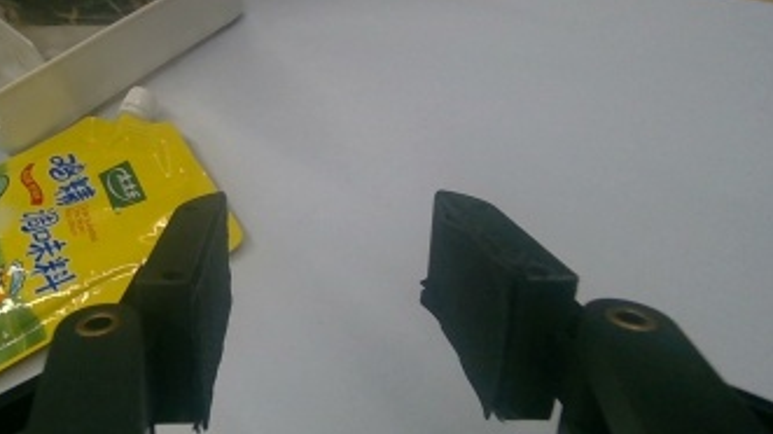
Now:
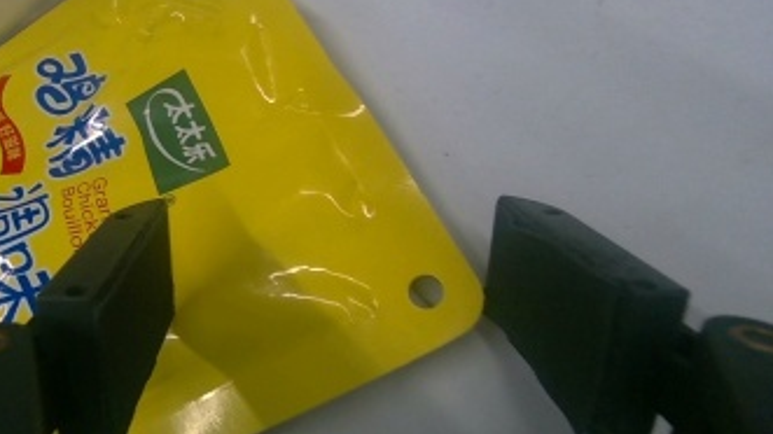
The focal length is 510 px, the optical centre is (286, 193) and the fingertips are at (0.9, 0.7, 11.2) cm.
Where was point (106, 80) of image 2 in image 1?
[86, 165]
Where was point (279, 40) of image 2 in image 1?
[173, 150]
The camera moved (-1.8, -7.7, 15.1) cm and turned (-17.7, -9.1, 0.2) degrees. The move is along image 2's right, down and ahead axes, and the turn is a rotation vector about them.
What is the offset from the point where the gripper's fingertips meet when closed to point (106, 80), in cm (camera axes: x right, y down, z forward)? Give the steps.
Match in image 1: (86, 165)
Lens distortion: small
Without the rotation = (86, 165) rotated by (17.7, 9.1, -0.2) degrees = (165, 5)
Disparity in y = 5 - 80 = -75 px
Pixels from centre = 5 - 193 = -188 px
Depth = (focal length * move down - pixels from centre * move ahead) / disparity = (510 * (-7.7) - (-188) * 15.1) / (-75) = (-3927 - (-2838.8)) / (-75) = -1088.2 / (-75) = 14.5 cm
Right of the camera = (x - centre x) * depth / focal length = (106 - 286) * 14.5 / 510 = -5.1 cm
Down from the camera = (y - centre y) * depth / focal length = (80 - 193) * 14.5 / 510 = -3.2 cm
Offset = (right, down, depth) - fingertips = (-5.1, -3.2, 14.5) - (0.9, 0.7, 11.2) = (-6.0, -3.9, 3.3) cm
Would the fingertips close on that exact spot? no
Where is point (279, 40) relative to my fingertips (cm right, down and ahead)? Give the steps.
Match in image 1: (173, 150)
Lens distortion: small
Without the rotation = (173, 150) rotated by (17.7, 9.1, -0.2) degrees = (251, -15)
Disparity in y = -15 - 40 = -55 px
Pixels from centre = -15 - 193 = -208 px
Depth = (focal length * move down - pixels from centre * move ahead) / disparity = (510 * (-7.7) - (-208) * 15.1) / (-55) = (-3927 - (-3140.8)) / (-55) = -786.2 / (-55) = 14.3 cm
Right of the camera = (x - centre x) * depth / focal length = (279 - 286) * 14.3 / 510 = -0.2 cm
Down from the camera = (y - centre y) * depth / focal length = (40 - 193) * 14.3 / 510 = -4.3 cm
Offset = (right, down, depth) - fingertips = (-0.2, -4.3, 14.3) - (0.9, 0.7, 11.2) = (-1.1, -5.0, 3.1) cm
Would the fingertips close on that exact spot? no
